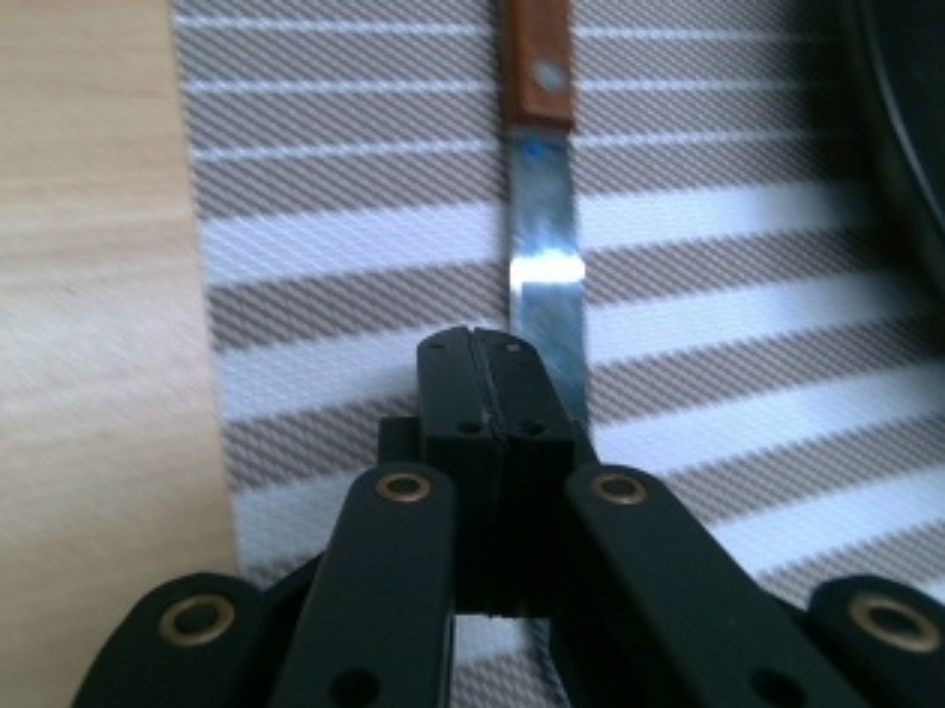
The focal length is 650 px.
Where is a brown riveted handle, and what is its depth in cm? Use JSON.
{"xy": [544, 91], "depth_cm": 12.4}
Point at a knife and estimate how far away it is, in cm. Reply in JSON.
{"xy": [547, 268], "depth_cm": 12.4}
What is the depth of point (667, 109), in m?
0.141
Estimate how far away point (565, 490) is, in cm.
7.1
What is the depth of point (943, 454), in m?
0.144
